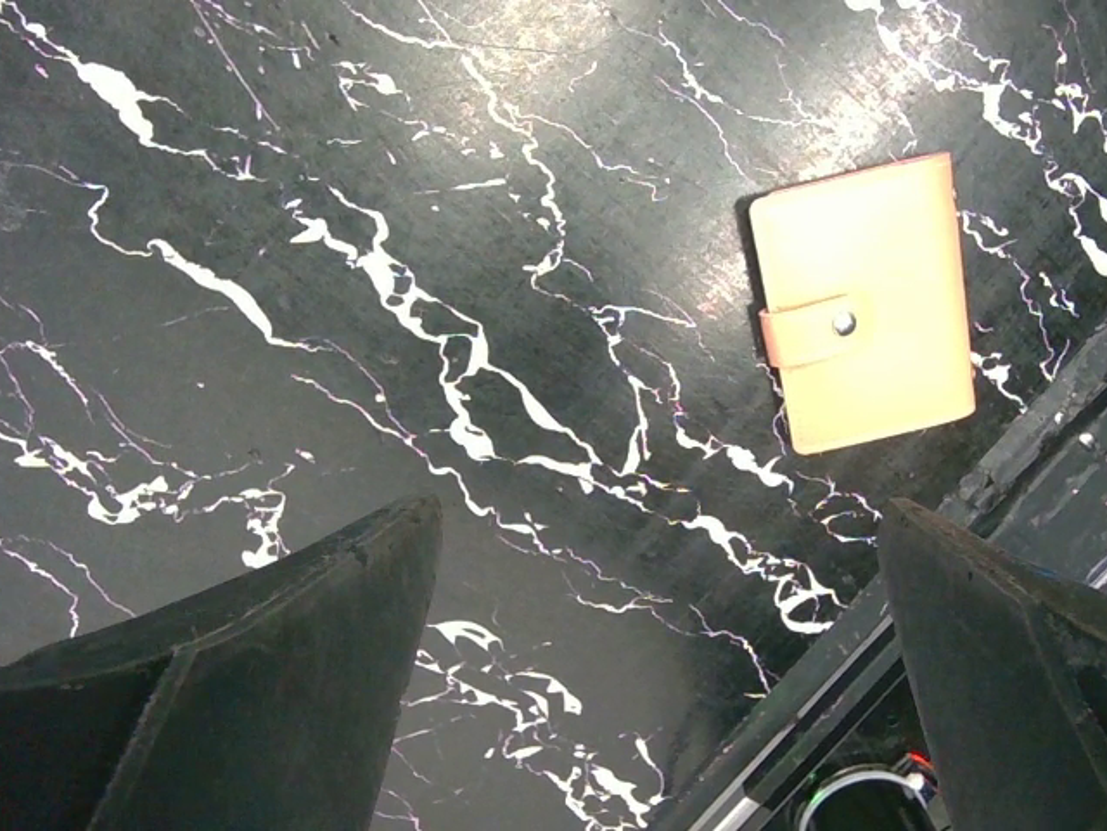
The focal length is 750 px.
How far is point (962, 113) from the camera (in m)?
0.287
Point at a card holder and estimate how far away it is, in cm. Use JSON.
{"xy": [865, 321], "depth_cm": 28.9}
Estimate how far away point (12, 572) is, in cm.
28.6
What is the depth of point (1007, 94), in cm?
28.8
